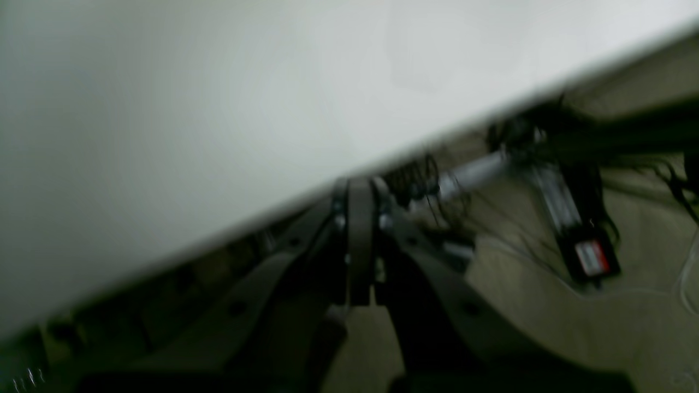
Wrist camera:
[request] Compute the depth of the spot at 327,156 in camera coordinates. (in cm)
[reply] 17.2 centimeters
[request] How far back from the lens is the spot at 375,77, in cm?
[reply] 16.2 centimeters
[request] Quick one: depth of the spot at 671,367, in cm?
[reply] 73.1 centimeters
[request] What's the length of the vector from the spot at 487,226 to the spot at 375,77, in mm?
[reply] 724 millimeters
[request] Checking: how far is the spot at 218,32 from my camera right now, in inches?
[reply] 7.1 inches
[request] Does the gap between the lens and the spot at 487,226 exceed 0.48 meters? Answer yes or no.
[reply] Yes
